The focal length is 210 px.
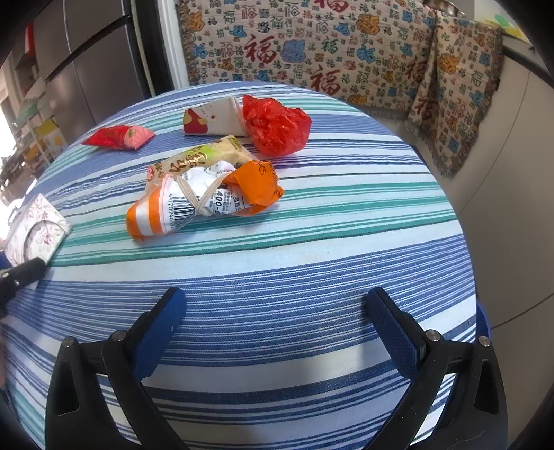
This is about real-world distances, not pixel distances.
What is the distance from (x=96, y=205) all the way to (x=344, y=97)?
0.883m

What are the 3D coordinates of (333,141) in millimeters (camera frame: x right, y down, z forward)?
(63, -94, 207)

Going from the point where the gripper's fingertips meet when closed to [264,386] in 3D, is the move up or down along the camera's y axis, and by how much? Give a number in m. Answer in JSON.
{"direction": "down", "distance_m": 0.042}

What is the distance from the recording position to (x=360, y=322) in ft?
0.341

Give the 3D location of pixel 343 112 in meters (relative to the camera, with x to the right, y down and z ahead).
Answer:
(0.098, -0.166, 0.258)

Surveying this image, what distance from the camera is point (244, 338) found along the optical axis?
0.331ft

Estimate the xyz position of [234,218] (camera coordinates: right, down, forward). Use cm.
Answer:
(-2.8, -0.8, 14.8)

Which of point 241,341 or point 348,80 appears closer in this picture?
point 241,341

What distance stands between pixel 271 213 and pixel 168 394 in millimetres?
135

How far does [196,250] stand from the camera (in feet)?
0.436

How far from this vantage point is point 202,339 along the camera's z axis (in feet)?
0.327

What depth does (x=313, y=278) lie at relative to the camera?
121 mm

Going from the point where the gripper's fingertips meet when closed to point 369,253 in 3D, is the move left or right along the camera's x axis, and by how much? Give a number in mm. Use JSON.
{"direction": "right", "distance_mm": 61}

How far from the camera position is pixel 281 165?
181 millimetres

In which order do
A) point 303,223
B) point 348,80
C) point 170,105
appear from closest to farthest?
point 303,223
point 170,105
point 348,80

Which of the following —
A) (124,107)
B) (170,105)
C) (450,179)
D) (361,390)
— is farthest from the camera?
(124,107)

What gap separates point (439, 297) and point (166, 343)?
0.165 meters

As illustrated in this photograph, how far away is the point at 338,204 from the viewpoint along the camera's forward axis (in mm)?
155

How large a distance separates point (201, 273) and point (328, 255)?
8.0 cm

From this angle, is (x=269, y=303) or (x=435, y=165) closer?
(x=269, y=303)

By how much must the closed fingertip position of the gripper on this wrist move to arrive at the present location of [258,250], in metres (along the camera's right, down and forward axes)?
(-0.011, -0.023, 0.003)

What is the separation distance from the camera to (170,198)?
0.114 metres

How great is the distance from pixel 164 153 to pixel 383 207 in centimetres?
22.6

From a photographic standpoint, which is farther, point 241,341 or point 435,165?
point 435,165

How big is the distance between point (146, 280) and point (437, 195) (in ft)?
0.845

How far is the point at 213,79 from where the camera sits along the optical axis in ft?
2.234

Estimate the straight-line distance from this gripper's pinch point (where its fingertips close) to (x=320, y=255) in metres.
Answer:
0.034
